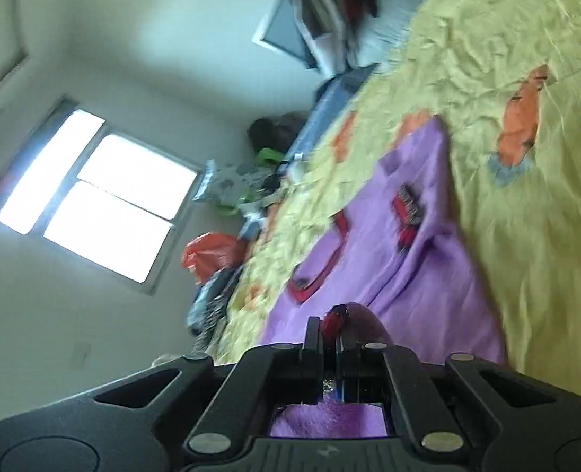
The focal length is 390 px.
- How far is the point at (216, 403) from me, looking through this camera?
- 7 cm.
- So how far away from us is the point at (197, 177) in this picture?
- 305 cm.
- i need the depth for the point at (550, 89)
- 21 cm.
